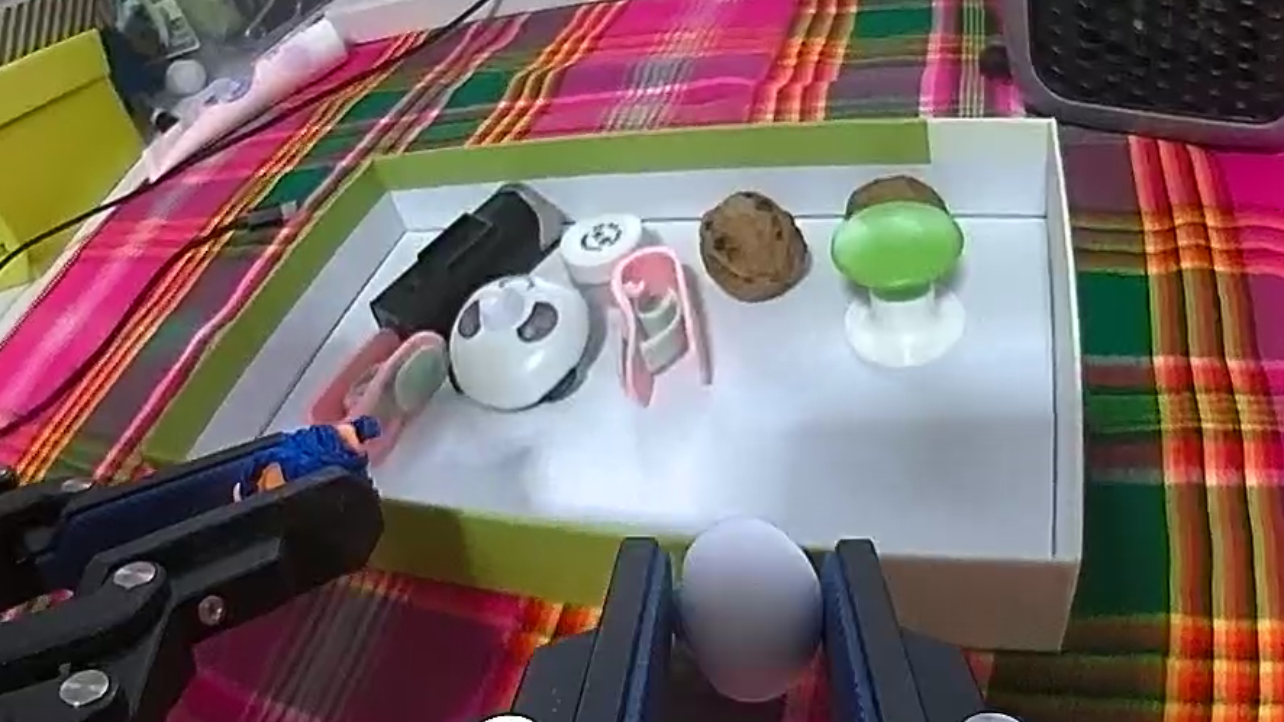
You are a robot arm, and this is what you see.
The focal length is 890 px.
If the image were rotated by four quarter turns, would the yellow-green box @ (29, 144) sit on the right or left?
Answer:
left
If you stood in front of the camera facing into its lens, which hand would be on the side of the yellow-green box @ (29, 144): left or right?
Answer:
right
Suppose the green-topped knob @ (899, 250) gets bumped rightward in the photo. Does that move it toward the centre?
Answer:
no
